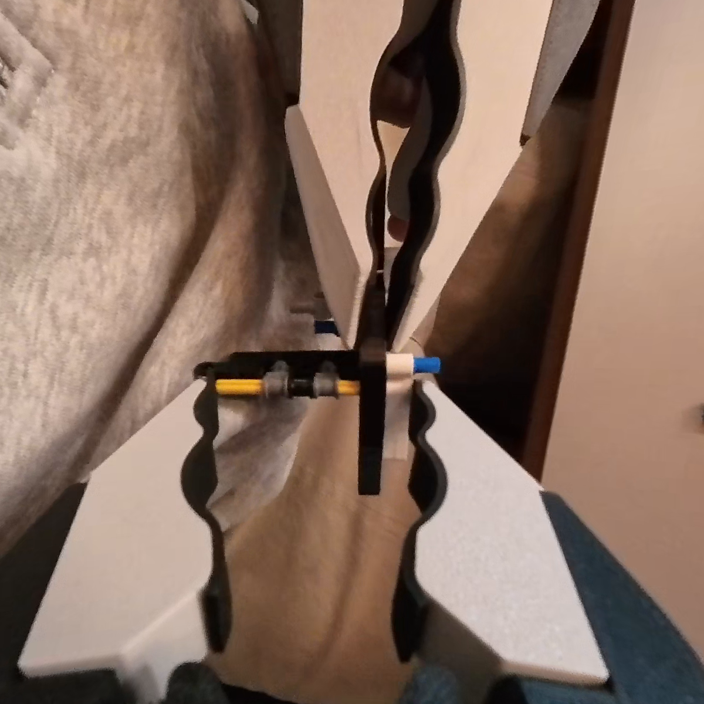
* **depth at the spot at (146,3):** 13cm
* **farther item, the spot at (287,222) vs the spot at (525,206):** the spot at (525,206)
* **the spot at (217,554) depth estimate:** 7cm
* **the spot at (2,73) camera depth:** 11cm
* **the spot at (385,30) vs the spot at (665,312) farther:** the spot at (665,312)
